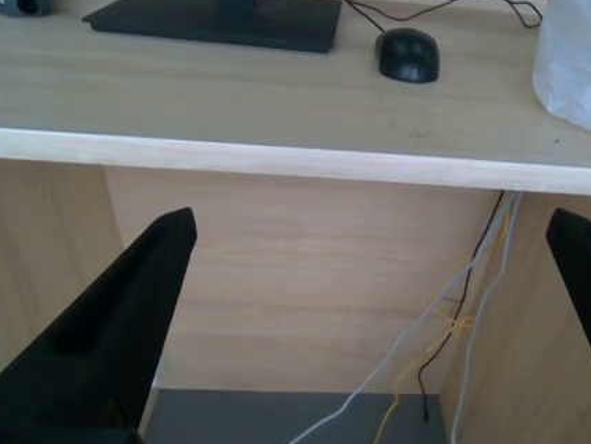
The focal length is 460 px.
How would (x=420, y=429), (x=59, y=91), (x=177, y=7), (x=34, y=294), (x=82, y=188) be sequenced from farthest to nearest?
(x=420, y=429), (x=82, y=188), (x=34, y=294), (x=177, y=7), (x=59, y=91)

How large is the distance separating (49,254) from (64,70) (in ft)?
1.218

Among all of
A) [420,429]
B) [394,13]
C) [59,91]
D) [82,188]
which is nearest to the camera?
[59,91]

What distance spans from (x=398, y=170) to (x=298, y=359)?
0.863m

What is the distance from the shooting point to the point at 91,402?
7.8 centimetres

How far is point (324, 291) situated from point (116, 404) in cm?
83.8

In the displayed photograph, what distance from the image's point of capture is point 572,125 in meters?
0.300

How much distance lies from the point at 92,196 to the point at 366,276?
503 mm

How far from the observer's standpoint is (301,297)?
36.46 inches

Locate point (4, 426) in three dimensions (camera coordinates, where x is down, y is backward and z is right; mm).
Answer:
(30, -68, -42)

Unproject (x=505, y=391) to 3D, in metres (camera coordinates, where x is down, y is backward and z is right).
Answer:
(0.305, -0.760, 0.375)

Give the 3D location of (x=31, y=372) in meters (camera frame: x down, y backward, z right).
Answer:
(0.025, -0.077, -0.044)

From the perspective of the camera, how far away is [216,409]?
3.487 ft

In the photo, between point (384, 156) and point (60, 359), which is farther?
point (384, 156)

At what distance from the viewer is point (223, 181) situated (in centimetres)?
77.4

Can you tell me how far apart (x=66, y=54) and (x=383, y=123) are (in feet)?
0.819

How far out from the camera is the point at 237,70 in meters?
0.350

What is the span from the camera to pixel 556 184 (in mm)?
262

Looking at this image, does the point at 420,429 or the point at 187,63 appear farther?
the point at 420,429

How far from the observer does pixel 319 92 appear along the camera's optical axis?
1.067 feet

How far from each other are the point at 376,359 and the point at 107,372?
1.029 meters

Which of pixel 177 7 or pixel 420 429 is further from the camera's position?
pixel 420 429

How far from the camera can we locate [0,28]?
40.6 centimetres
